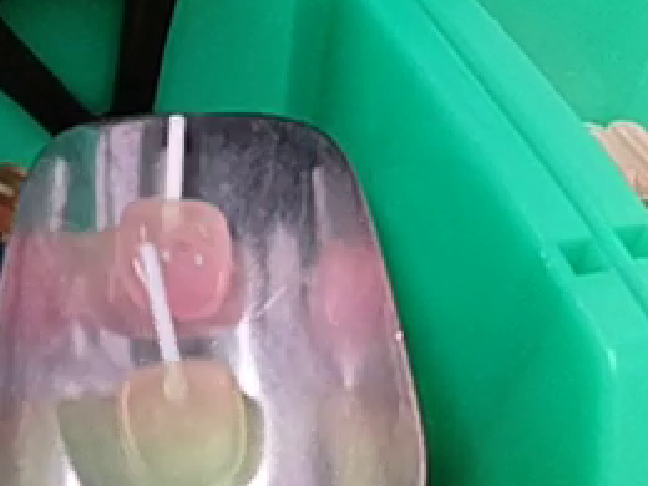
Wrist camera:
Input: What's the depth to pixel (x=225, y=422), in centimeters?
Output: ~10.4 cm
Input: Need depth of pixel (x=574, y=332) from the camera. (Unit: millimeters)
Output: ~112 mm
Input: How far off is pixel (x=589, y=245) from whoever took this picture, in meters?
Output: ~0.120 m
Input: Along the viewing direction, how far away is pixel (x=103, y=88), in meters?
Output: ~0.192 m
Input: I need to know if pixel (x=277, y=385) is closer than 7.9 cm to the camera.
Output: no
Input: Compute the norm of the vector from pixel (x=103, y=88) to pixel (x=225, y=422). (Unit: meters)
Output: ~0.113 m
